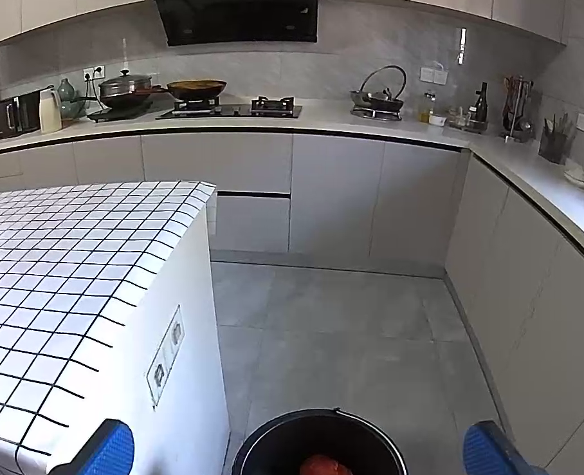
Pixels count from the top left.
The segment joining the spot at (x=187, y=420) and the black bucket seen at (x=252, y=467) has a length of 1 foot.
Relative to the camera, the black hood seen at (x=237, y=4) sits at a depth of 6 feet.
The spot at (x=432, y=416) has a depth from the camera of 4 feet.
Between the kettle seen at (x=379, y=98) and the black bucket seen at (x=252, y=467), the more distant from the lens is the kettle.
From where the picture was taken, the stove seen at (x=229, y=108) is about 7 feet away.
